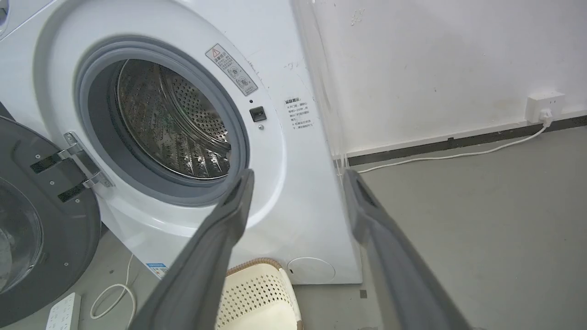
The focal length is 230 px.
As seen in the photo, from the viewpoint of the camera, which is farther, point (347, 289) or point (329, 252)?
point (347, 289)

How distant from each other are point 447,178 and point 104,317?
122.9cm

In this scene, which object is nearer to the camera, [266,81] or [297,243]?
[266,81]

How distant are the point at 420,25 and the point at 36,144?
39.00 inches

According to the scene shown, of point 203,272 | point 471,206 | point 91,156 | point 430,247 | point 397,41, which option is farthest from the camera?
point 397,41

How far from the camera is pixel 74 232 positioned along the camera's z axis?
464 millimetres

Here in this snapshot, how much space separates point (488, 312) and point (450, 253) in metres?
0.14

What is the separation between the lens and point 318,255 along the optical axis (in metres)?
0.49

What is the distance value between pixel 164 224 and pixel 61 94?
33.4cm

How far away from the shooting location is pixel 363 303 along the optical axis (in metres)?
0.52

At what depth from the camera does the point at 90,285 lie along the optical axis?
857 millimetres

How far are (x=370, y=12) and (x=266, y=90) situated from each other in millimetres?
577

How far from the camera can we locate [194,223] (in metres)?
0.53

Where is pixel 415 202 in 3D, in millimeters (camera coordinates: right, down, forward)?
(400, 130, 709)

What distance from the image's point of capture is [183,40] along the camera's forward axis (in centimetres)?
31.2

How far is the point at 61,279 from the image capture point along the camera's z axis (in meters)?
0.47

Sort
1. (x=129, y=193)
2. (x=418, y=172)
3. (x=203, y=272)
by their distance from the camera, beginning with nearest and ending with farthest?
(x=203, y=272)
(x=129, y=193)
(x=418, y=172)

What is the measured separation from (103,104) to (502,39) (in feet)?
3.53

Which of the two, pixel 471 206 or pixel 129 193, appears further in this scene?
pixel 471 206

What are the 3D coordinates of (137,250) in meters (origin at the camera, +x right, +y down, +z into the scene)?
(-0.421, 0.246, 0.610)

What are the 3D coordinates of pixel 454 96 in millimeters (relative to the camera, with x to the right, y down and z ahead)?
(566, -228, 754)

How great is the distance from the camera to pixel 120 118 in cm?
49.2

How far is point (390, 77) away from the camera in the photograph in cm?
75.9
